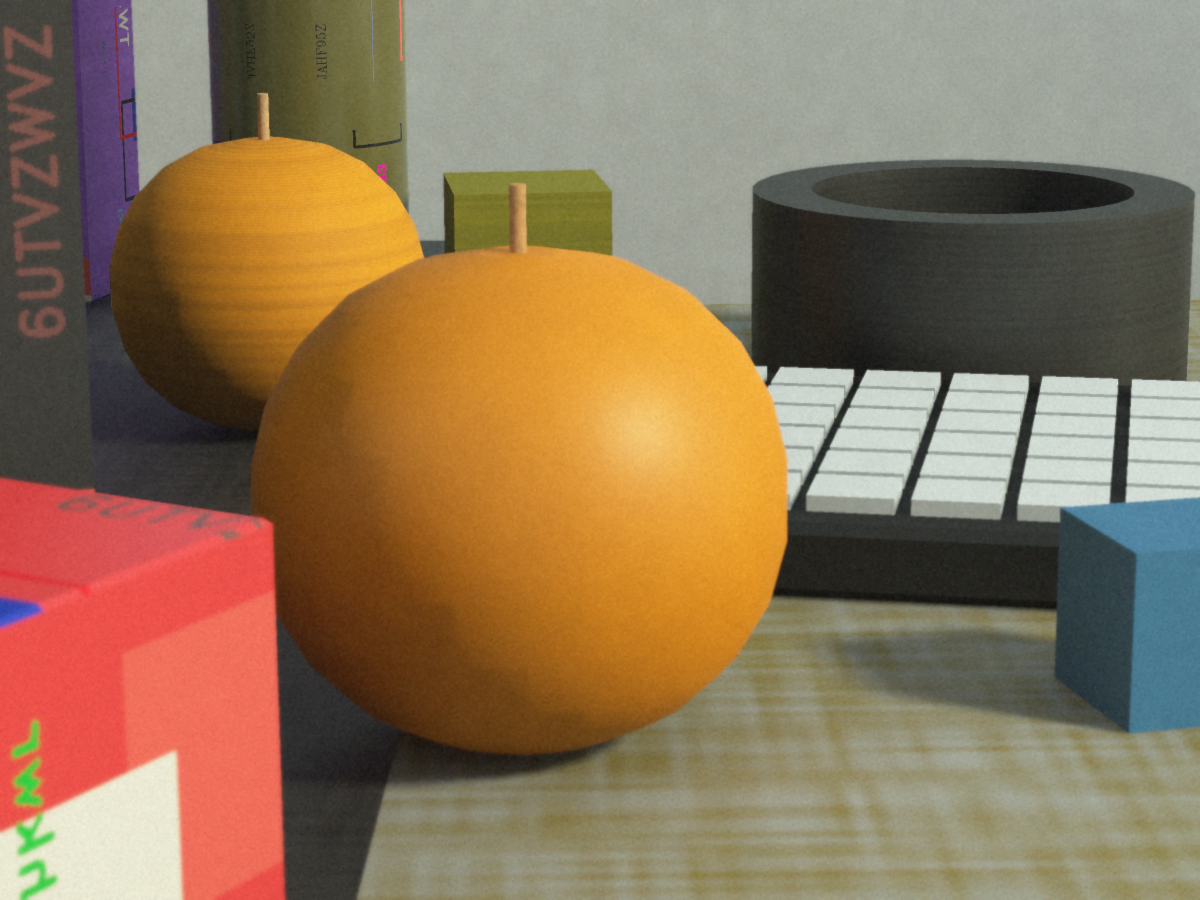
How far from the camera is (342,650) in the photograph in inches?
16.18

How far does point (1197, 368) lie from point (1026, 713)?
0.275m

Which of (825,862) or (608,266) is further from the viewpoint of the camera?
(608,266)

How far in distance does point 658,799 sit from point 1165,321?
0.906ft

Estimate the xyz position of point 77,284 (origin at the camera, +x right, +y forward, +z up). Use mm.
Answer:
(-75, 408, 24)

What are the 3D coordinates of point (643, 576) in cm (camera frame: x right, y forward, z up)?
(0.6, 40.1, -1.8)

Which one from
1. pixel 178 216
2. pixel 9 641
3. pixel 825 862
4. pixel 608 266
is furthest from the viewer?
pixel 178 216

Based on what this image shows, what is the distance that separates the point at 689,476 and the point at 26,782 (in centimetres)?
12.5

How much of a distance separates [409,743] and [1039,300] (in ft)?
0.794

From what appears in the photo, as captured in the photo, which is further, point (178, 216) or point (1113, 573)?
point (178, 216)

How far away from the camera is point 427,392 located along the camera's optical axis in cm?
40.0

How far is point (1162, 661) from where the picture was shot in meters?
0.441

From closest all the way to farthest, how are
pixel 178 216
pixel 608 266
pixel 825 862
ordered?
pixel 825 862 < pixel 608 266 < pixel 178 216

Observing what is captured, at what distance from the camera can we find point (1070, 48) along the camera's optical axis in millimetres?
3875

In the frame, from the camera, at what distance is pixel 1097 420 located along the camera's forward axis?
576 mm

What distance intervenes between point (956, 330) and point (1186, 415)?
0.069m

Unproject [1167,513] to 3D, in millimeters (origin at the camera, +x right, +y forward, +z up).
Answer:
(91, 459, -10)

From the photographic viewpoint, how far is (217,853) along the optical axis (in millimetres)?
340

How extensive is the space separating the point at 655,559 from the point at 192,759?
0.294 ft

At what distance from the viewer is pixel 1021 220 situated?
630mm

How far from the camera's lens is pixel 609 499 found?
397 mm

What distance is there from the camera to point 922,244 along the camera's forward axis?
0.630 meters

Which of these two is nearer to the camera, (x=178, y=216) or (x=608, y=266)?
(x=608, y=266)
